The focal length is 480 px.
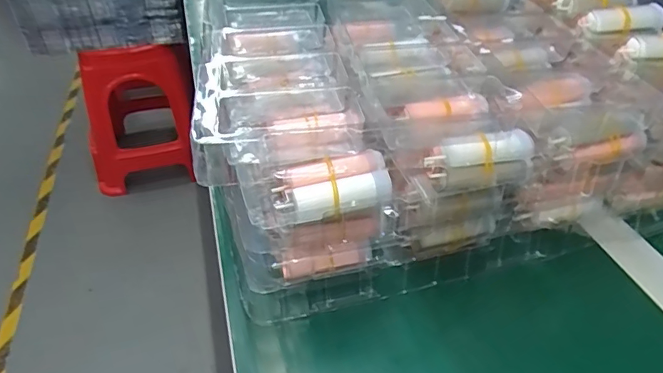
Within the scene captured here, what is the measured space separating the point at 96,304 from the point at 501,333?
2.978 feet

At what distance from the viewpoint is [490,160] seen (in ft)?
1.025

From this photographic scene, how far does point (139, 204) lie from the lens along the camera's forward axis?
1240 millimetres

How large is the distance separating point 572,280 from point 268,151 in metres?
0.286

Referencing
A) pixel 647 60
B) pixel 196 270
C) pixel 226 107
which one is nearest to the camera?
pixel 226 107

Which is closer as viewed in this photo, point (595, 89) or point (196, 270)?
point (595, 89)

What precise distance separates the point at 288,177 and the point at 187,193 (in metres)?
0.993

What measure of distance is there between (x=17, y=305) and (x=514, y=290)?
1.044 metres

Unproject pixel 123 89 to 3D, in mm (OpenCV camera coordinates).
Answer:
(-495, -231, 1153)

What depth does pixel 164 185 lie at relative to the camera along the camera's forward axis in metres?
1.195

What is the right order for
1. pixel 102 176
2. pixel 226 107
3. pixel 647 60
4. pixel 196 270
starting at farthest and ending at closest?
pixel 102 176 → pixel 196 270 → pixel 647 60 → pixel 226 107

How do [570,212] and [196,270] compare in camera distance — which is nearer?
[570,212]

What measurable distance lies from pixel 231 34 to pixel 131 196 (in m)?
0.955

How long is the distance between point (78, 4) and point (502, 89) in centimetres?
74.9

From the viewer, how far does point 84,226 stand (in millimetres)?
1316

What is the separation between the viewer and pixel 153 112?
4.040ft

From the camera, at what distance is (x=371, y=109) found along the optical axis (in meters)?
0.334

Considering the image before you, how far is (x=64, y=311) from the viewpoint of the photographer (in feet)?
3.409

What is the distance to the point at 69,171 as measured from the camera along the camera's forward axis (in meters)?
1.258

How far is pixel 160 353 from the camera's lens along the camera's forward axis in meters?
1.057

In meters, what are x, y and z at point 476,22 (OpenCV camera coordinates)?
(0.143, -0.162, 0.480)

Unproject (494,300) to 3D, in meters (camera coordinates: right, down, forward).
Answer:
(0.138, 0.096, 0.412)

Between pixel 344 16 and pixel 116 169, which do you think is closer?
pixel 344 16
